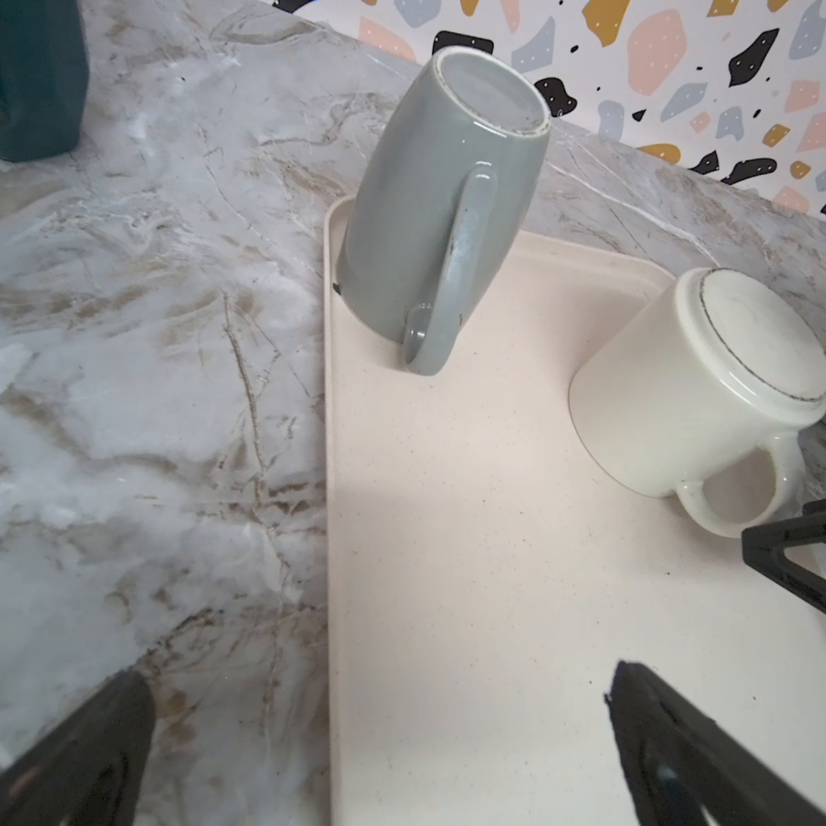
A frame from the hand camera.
**From the camera's view, which side of the grey mug @ (450, 179) should I push, right or left, to slide it away from the white mug @ (707, 383)?**
Right

**Of the white mug @ (707, 383) and the grey mug @ (450, 179), how many sit further right in the photo than the grey mug @ (450, 179): none or one?**
One

